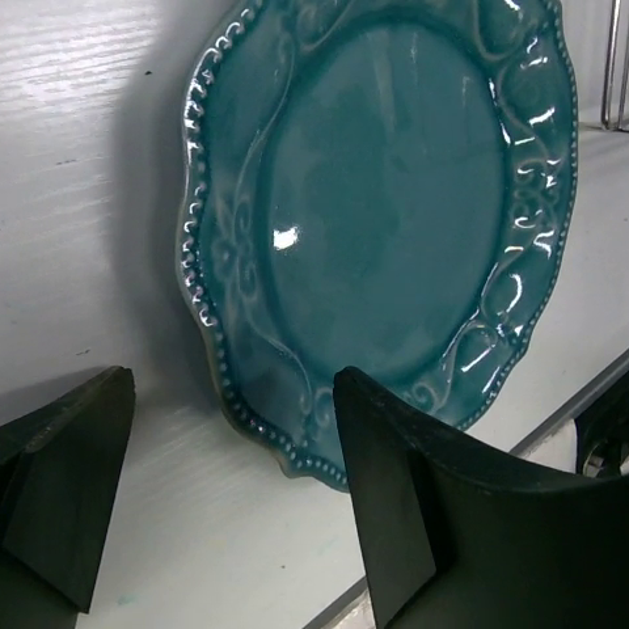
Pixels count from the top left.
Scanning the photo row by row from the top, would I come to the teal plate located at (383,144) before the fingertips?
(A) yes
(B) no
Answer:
A
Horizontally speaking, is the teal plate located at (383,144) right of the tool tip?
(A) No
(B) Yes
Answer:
B
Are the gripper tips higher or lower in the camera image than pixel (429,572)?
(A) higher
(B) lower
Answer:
A
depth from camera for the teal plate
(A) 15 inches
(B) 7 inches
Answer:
B
